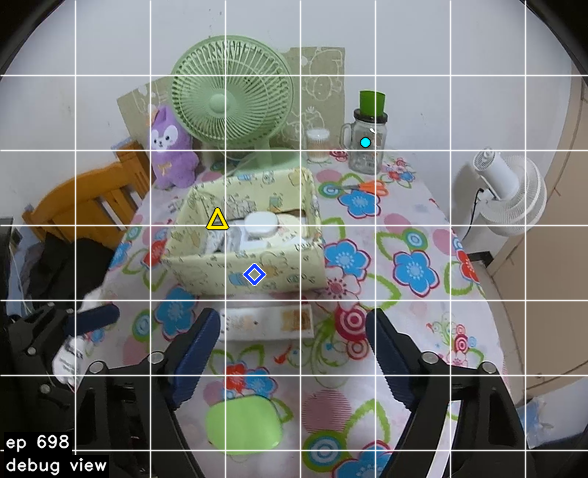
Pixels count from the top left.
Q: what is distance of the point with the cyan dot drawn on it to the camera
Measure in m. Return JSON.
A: {"value_m": 0.414}
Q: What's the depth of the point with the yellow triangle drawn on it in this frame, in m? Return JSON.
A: {"value_m": 0.384}
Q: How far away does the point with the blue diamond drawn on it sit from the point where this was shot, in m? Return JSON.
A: {"value_m": 0.266}
